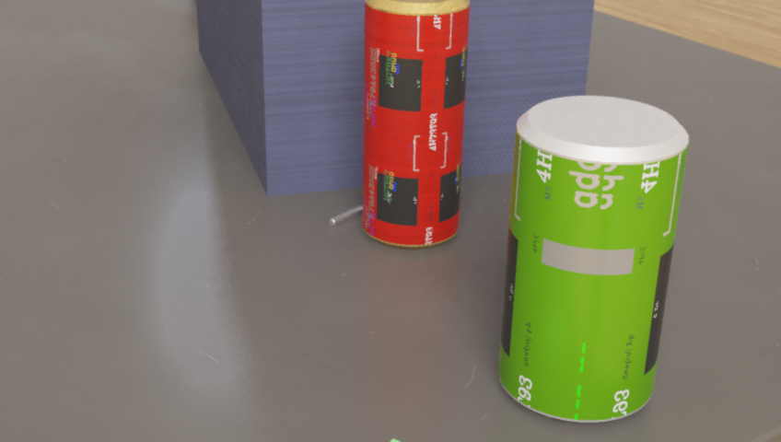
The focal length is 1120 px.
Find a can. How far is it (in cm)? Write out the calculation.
Pixel: (589, 255)
Edge pixels: (561, 421), (607, 97)
Apparent size = √((607 − 561)² + (421 − 97)²) = 327 px
Real size ≈ 13.2 cm
Depth = focal length × real size ÷ apparent size = 1120 × 13.2 ÷ 327 = 45.2 cm
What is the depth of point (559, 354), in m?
0.44
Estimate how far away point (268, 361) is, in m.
0.50
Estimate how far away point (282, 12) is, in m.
0.61
